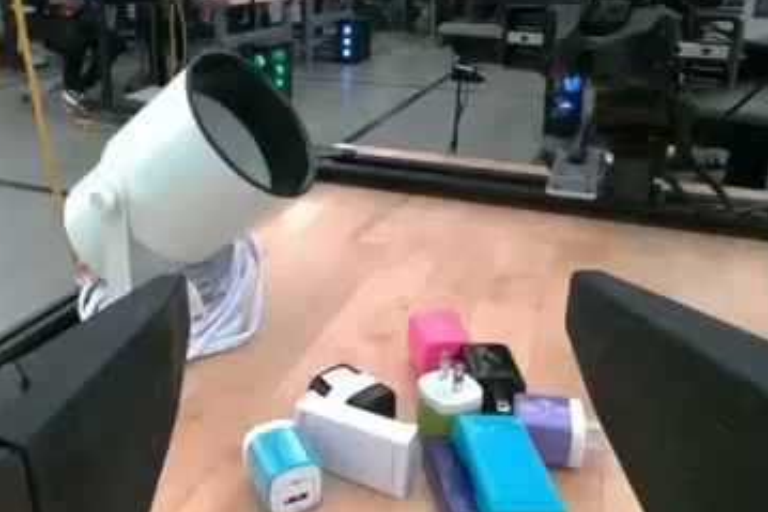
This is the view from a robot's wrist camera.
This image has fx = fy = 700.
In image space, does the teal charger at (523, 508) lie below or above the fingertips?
below
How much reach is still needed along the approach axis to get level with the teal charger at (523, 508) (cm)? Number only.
13.5
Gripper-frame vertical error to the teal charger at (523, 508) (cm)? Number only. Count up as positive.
-18.2
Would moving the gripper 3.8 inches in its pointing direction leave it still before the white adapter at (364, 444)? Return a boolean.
true
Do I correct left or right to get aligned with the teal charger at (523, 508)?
right
